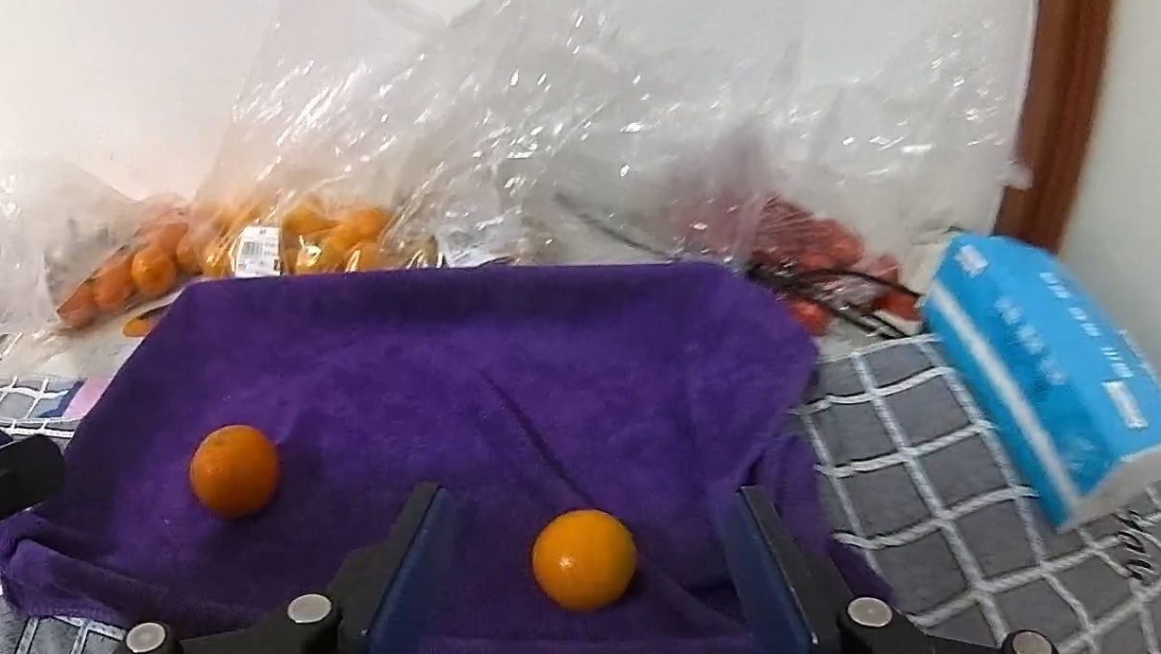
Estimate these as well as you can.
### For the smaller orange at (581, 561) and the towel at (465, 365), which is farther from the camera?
the towel

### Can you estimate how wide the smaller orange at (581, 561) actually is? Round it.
roughly 3 cm

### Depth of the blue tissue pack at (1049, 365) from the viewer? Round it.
roughly 20 cm

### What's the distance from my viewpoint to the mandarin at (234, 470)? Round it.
roughly 20 cm

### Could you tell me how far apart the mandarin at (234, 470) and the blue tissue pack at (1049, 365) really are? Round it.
roughly 35 cm

